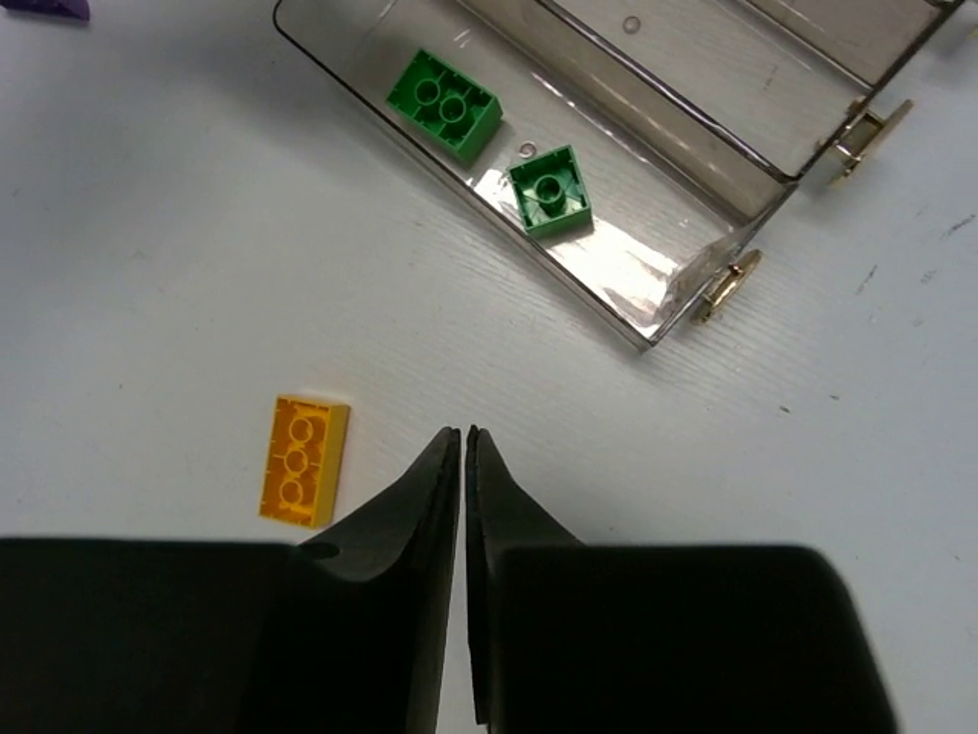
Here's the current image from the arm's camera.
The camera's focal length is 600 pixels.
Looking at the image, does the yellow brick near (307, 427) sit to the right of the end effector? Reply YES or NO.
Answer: NO
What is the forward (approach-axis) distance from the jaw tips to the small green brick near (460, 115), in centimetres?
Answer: Roughly 19.5 cm
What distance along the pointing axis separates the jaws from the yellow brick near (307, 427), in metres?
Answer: Roughly 0.094 m
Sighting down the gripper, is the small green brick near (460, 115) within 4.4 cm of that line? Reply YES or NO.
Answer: YES
